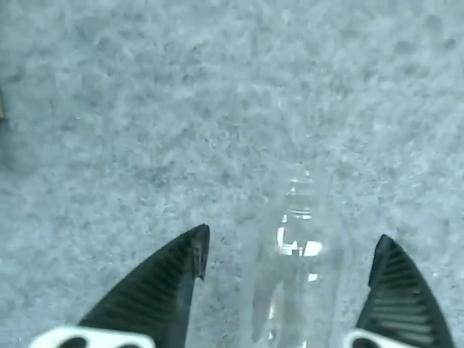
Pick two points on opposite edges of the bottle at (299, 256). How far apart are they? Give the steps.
Actual size ≈ 4.9 cm
Edge pixels: (243, 255), (349, 258)
Size in pixels = √((349 - 243)² + (258 - 255)²) = 106 px
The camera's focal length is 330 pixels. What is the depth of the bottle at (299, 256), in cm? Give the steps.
Depth = focal length × actual size / size in pixels = 330 × 4.9 / 106 = 15.3 cm
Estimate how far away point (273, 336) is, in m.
0.165
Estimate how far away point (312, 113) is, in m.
0.131
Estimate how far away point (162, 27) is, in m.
0.121
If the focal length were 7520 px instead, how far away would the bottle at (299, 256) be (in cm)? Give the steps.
Depth = focal length × actual size / size in pixels = 7520 × 4.9 / 106 = 347.6 cm
